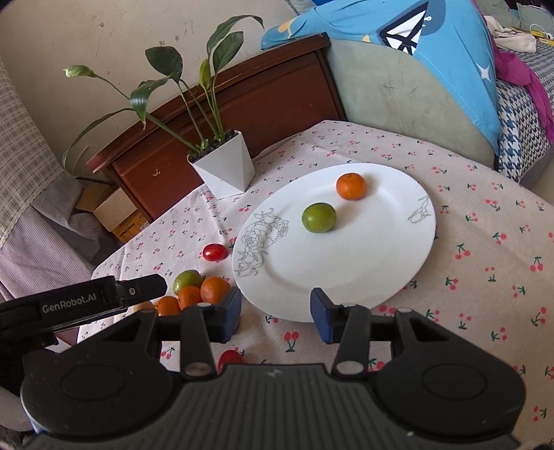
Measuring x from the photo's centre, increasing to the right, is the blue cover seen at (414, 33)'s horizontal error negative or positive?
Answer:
Positive
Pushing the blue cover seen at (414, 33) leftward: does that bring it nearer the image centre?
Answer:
Yes
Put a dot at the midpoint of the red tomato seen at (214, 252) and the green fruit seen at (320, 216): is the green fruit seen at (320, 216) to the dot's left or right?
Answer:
Right
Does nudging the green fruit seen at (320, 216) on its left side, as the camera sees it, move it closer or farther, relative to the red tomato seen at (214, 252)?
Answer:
Farther
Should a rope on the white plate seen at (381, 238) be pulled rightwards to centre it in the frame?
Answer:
No
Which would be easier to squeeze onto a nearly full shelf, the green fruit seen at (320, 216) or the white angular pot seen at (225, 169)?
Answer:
The green fruit
